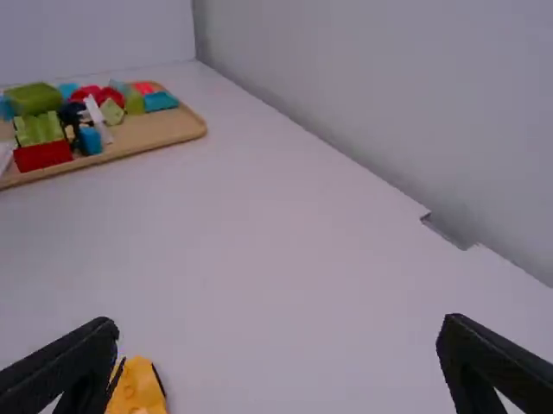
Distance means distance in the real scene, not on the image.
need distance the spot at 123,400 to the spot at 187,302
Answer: 0.100 m
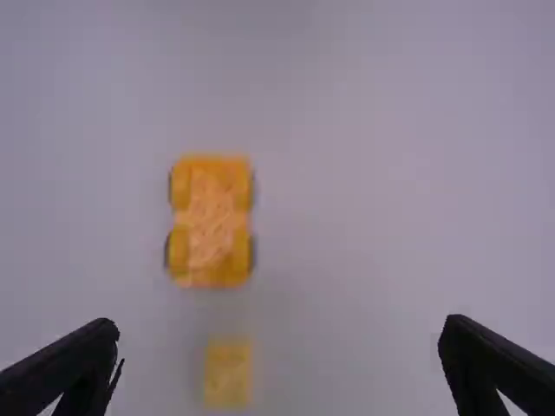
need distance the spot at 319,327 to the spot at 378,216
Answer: 0.103 m
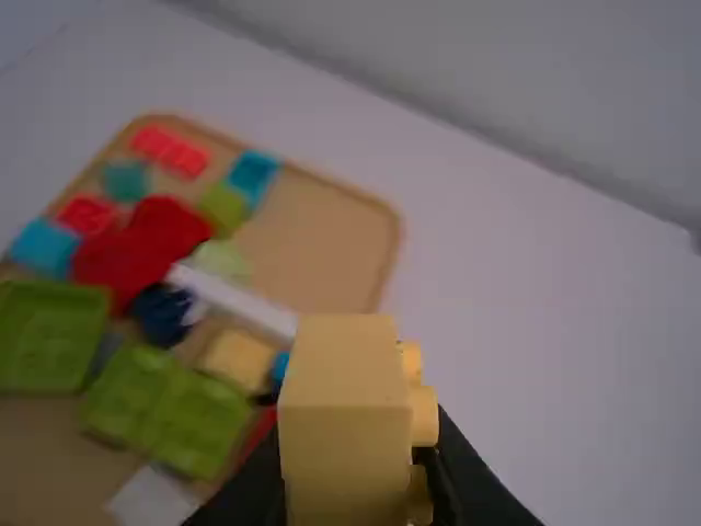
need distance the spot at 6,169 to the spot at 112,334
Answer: 0.183 m
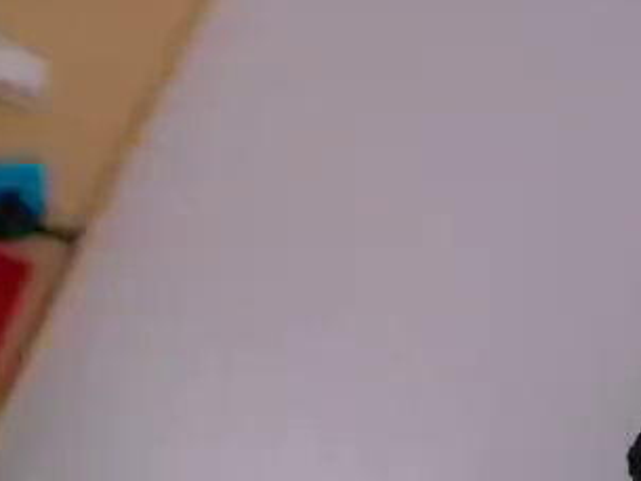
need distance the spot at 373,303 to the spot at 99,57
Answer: 0.189 m
